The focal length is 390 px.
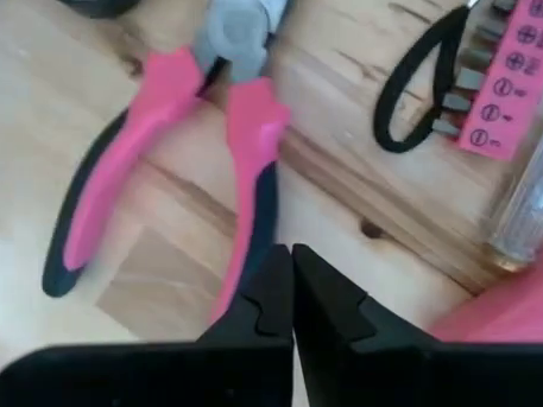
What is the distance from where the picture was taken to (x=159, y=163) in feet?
0.48

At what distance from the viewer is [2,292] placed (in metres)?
0.17

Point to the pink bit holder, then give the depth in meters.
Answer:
[505, 71], 0.120 meters

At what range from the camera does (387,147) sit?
0.439 ft

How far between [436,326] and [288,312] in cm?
9.6

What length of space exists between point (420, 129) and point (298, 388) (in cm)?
11.0

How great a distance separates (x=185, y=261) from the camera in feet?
0.50

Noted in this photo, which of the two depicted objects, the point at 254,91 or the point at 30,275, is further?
the point at 30,275

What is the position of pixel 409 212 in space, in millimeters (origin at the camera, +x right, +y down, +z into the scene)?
(49, 3, 138)

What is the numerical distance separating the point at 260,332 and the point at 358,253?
3.48 inches

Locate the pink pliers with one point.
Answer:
(130, 145)

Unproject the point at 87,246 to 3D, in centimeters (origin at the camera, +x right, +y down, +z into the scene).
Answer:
(-7.2, 1.7, 14.6)

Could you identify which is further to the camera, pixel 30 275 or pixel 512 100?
pixel 30 275

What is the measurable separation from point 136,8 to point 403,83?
0.326 feet

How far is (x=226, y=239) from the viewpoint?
0.15 meters

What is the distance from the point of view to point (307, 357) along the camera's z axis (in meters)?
0.09

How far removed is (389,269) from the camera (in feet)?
0.47

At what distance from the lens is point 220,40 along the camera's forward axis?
122 mm
